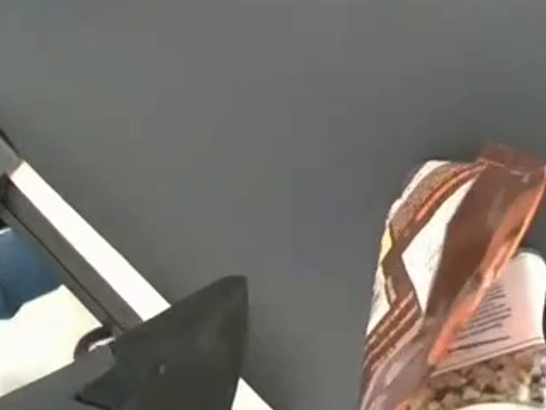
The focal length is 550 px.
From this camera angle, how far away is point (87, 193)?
0.251 meters

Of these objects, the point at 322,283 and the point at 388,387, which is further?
the point at 322,283

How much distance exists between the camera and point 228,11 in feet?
0.682

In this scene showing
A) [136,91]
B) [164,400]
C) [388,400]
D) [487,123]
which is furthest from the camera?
[136,91]

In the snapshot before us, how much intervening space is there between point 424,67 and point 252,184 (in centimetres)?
8.0

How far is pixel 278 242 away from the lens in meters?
0.223

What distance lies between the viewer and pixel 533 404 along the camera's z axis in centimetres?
10.1

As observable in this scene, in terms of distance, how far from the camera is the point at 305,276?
22.2 cm

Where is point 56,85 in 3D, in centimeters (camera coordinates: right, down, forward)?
(-8.9, -5.0, 24.4)

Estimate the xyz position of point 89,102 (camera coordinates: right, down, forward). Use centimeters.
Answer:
(-7.5, -4.2, 24.0)

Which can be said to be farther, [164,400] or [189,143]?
[189,143]

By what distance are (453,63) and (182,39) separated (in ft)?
0.336

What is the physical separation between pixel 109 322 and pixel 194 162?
88mm

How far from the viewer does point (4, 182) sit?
0.264 metres

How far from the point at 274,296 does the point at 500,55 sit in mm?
127

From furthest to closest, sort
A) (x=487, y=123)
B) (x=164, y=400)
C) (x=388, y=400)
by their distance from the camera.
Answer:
(x=487, y=123)
(x=388, y=400)
(x=164, y=400)

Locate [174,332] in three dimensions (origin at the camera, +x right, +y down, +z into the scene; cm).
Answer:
(-1.4, 1.8, 8.1)

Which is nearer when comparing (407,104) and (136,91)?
(407,104)

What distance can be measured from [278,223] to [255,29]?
7.4 cm

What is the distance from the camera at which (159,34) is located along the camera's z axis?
0.221 metres

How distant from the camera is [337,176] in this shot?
0.207 meters

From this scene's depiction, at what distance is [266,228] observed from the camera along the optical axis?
223 mm
